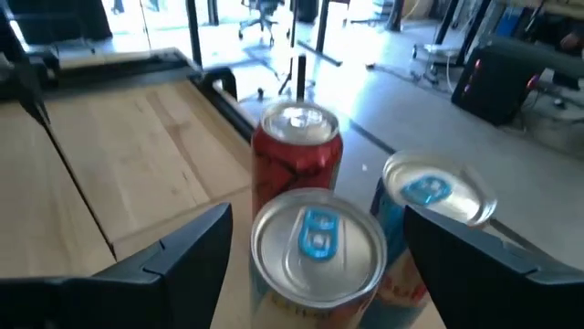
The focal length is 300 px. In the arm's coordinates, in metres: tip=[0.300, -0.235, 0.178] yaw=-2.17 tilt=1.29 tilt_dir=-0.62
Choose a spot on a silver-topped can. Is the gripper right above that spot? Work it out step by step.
Silver-topped can: at (318, 249)
Spot straight below the gripper: (322, 238)
Gap right in the image ≈ -0.002 m
Gap up in the image ≈ -0.006 m
Image right, in the arm's axes = (cos(yaw), sin(yaw)) = (cos(-2.17), sin(-2.17)) = (-0.564, -0.826)
Image up, in the arm's axes = (-sin(yaw), cos(yaw)) = (0.826, -0.564)
Move = gap right · image right + gap up · image up = -0.002 · (-0.564, -0.826) + (-0.006) · (0.826, -0.564) = (-0.004, 0.005) m
Goal = tip + move = (0.300, -0.235) + (-0.004, 0.005) = (0.296, -0.230) m
Distance to move = √((-0.004)² + 0.005²) = 0.006 m
Lined up (within 0.02 m)? 0.006 < 0.02, so yes
